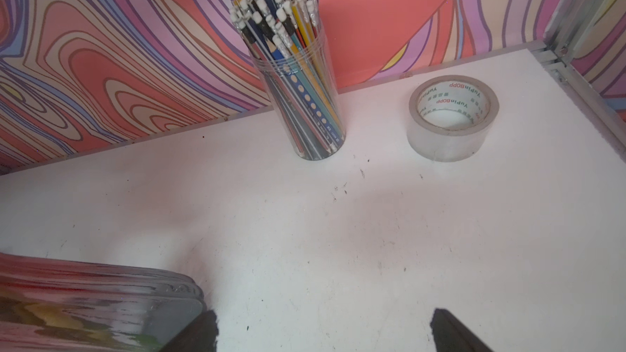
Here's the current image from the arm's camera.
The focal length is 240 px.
Determine whether the pencil cup at (298, 78) is positioned to the right of the gripper in the frame. Write 1 for yes and 0 for no.
0
how much to move the arm left or right and up or down so it lines up with the tape roll at (453, 103)
In mm, please.
Right: 175 mm; up: 40 mm.
Moving forward 360 mm along where it's aimed, does the hand stay short of the pencil cup at (298, 78)? Write 1 for yes and 0 for no.
0
How far ahead of the fingertips is the tape roll at (453, 103), measured along the gripper's pointing direction? In mm, please.
281 mm.
